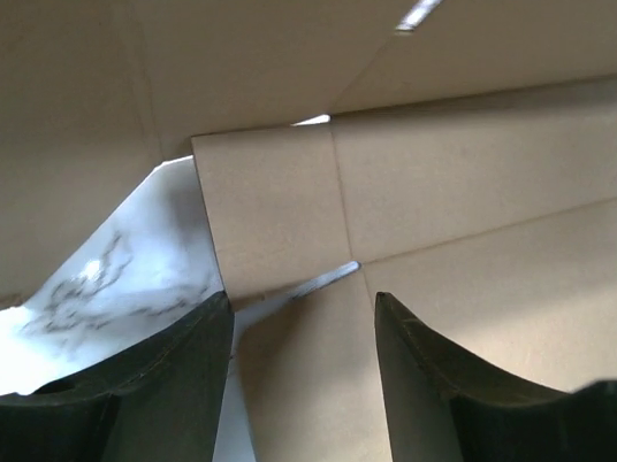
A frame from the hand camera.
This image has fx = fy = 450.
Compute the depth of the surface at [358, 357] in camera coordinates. Around 17.4 centimeters.
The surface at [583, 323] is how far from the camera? The depth is 22.5 centimeters.
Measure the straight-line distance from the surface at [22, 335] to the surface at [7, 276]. Just about 1.8 centimeters.
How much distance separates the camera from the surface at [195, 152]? 15.8 centimeters or so.
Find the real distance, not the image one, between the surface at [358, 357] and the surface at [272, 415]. Roughly 4.0 centimeters in a straight line.
